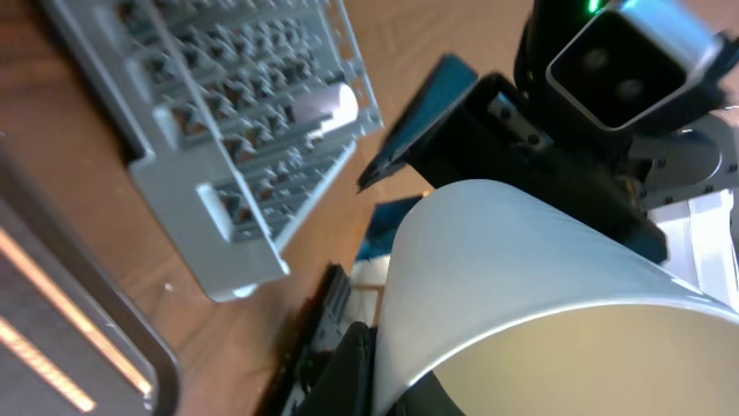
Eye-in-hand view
distance from camera to pixel x=540, y=283? Answer in centimetres. Tell me briefly.
Answer: The camera is 6.5 centimetres from pixel x=540, y=283.
distance from camera to pixel x=321, y=157? Answer in centimetres. Tell me briefly.
Answer: The camera is 57.5 centimetres from pixel x=321, y=157.
distance from camera to pixel x=473, y=157? Answer in centimetres. Tell me briefly.
Answer: The camera is 20.1 centimetres from pixel x=473, y=157.
